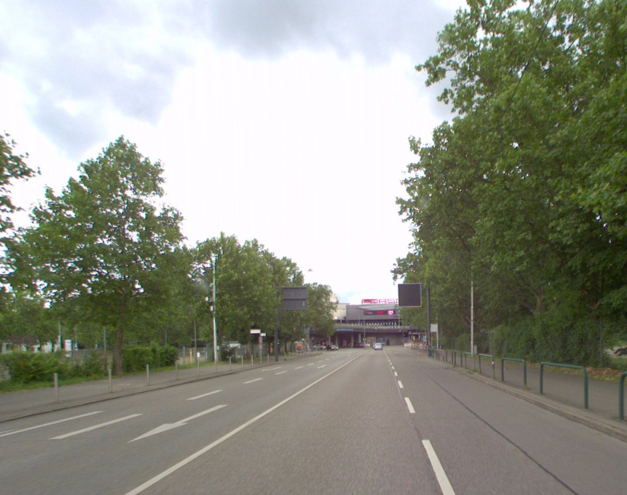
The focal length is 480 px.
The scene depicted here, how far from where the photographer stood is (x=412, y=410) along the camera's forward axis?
1022 centimetres

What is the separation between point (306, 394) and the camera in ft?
47.3

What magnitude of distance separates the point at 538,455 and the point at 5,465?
7.42m

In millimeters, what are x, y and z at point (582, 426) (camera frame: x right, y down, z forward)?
(4745, 3057, 7364)

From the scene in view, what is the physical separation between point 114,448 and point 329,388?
30.9 feet

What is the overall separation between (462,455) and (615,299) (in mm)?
11257

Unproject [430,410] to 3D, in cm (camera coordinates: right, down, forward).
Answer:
(264, 357, 1001)

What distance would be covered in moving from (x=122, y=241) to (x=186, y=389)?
1104 centimetres

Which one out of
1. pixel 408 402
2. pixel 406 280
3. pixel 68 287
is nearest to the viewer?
pixel 408 402

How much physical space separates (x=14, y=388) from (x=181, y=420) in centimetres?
1236

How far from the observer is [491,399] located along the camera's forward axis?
11.5 metres

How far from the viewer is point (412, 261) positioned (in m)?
61.4

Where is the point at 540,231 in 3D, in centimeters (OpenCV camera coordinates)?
(982, -79, 1964)

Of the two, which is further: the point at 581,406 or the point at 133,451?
the point at 581,406

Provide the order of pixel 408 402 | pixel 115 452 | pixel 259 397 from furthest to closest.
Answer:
pixel 259 397, pixel 408 402, pixel 115 452

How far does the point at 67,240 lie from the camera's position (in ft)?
90.0

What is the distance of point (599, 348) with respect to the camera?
1759 centimetres

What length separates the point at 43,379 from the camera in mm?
21936

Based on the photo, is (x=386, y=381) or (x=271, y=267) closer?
(x=386, y=381)

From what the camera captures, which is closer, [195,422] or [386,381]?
[195,422]

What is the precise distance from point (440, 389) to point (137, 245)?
1824 centimetres

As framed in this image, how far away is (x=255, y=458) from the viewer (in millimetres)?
6370

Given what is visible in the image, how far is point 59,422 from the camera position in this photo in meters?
11.7
